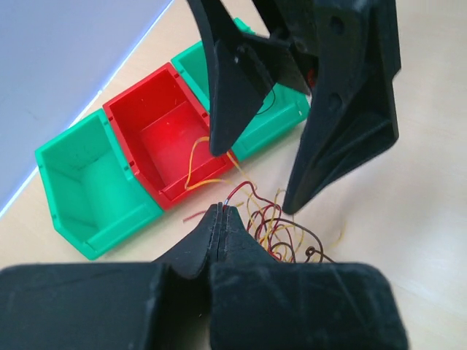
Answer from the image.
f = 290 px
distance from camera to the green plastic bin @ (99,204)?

44.3 centimeters or so.

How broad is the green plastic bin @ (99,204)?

I'd say 11.9 centimeters.

